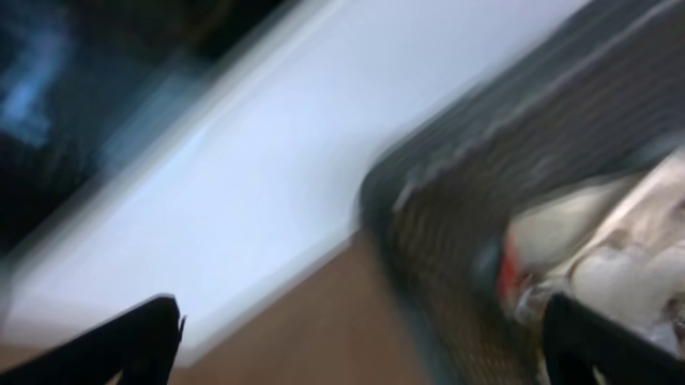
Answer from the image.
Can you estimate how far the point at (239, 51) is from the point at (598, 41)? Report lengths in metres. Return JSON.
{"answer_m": 0.399}
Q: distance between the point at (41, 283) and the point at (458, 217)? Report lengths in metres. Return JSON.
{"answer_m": 0.691}
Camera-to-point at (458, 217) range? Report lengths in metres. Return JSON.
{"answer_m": 0.453}
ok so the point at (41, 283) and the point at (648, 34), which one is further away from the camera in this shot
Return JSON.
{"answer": "point at (41, 283)"}
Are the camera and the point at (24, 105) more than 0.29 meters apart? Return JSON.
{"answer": true}
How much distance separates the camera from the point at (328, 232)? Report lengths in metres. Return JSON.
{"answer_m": 0.696}
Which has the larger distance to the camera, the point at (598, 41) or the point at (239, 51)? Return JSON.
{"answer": "point at (239, 51)"}
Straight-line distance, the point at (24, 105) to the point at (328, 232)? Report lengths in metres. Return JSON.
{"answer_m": 0.495}
